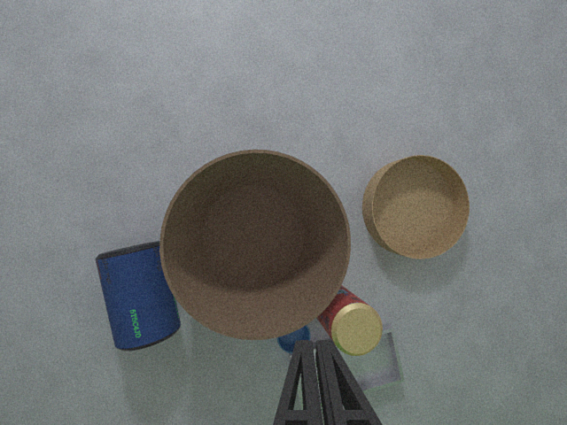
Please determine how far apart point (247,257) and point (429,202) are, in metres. 0.27
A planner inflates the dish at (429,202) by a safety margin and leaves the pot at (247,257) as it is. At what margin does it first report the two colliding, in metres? 0.07
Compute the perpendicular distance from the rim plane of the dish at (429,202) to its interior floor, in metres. 0.03
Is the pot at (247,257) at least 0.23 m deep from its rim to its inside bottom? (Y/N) N.
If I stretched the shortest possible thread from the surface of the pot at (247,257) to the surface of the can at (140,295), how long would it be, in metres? 0.03
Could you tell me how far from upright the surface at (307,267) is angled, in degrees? 14
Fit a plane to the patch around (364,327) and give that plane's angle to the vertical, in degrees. 90
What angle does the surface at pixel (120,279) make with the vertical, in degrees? 83
